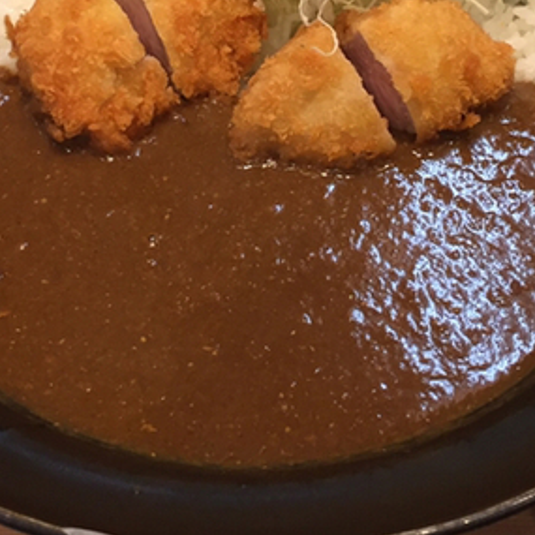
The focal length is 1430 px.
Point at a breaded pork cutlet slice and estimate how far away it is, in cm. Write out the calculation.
Pixel: (427, 62)
Opposite edges: (336, 23), (502, 94)
Size in pixels = sqrt((502 - 336)^2 + (94 - 23)^2) = 181 px
Actual size ≈ 5.1 cm
Distance = focal length * actual size / size in pixels = 1430 * 5.1 / 181 = 40.3 cm
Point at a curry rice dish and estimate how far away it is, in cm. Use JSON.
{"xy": [248, 218], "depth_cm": 39.0}
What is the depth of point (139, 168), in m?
0.40
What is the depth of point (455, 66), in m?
0.40
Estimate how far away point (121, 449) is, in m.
0.35
